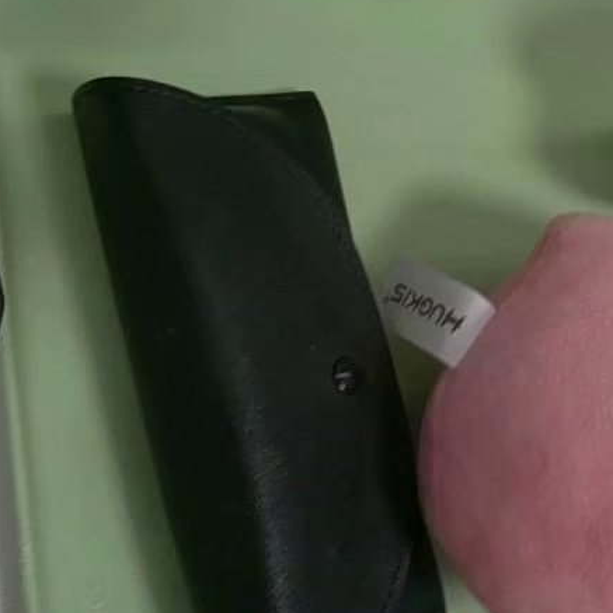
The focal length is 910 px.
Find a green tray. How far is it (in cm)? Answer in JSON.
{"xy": [488, 13], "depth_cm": 29.6}
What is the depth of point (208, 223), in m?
0.224
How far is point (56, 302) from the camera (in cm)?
24.9
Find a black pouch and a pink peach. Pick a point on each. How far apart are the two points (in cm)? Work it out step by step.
Black pouch: pixel (251, 403), depth ≈ 22.3 cm
Pink peach: pixel (588, 487), depth ≈ 20.3 cm
Gap in the image plane ≈ 7.8 cm
Depth gap = 22.3 − 20.3 = 2.0 cm
Total distance = √(gap in the image plane² + depth gap²) = √(7.8² + 2.0²) = 8.1 cm
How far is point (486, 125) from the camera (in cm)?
29.2
